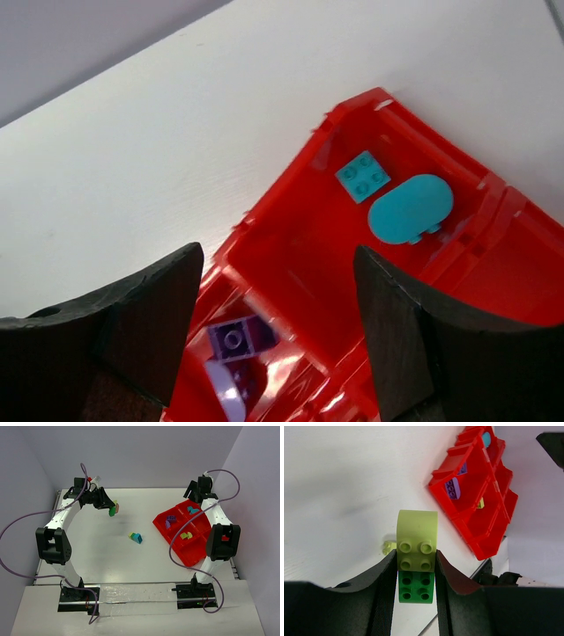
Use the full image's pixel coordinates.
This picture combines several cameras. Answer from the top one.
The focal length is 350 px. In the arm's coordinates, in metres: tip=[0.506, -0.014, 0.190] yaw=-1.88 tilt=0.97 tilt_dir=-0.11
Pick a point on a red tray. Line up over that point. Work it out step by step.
Red tray: pixel (300, 233)
Going straight down, the gripper lands at: (337, 242)
Gap right in the image ≈ -0.032 m
Gap up in the image ≈ 0.008 m
Image right, in the arm's axes = (cos(yaw), sin(yaw)) = (cos(-1.88), sin(-1.88)) = (-0.304, -0.953)
Image up, in the arm's axes = (-sin(yaw), cos(yaw)) = (0.953, -0.304)
Move = gap right × image right + gap up × image up = -0.032 × (-0.304, -0.953) + 0.008 × (0.953, -0.304) = (0.017, 0.028) m
New position = tip + move = (0.506, -0.014) + (0.017, 0.028) = (0.523, 0.014) m
Distance to move = √(0.017² + 0.028²) = 0.033 m
Already lined up (within 0.02 m)? 0.033 ≥ 0.02, so no
